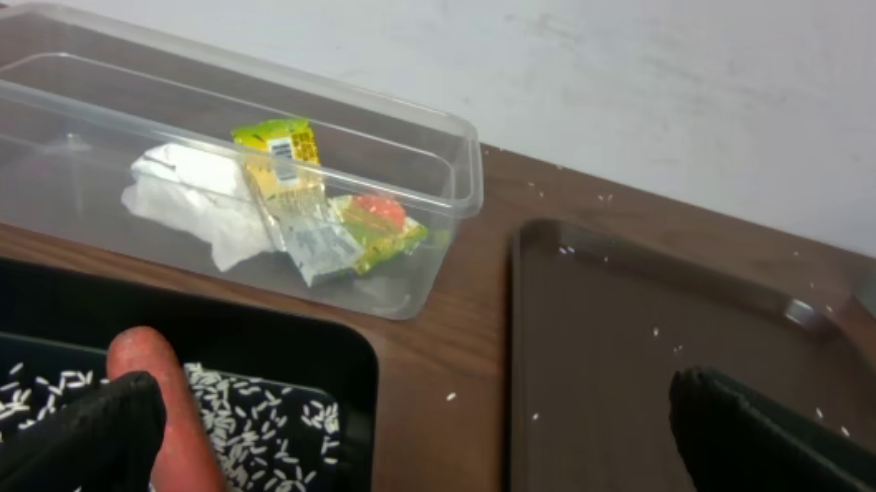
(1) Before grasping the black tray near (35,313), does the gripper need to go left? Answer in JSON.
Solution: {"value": true}
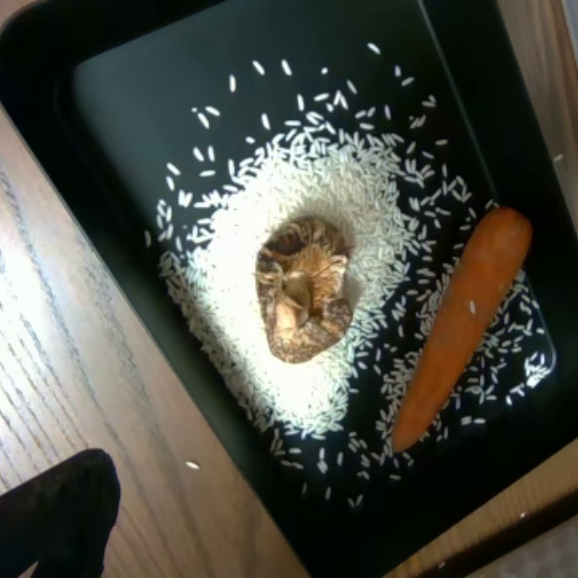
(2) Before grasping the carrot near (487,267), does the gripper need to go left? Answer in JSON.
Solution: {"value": false}
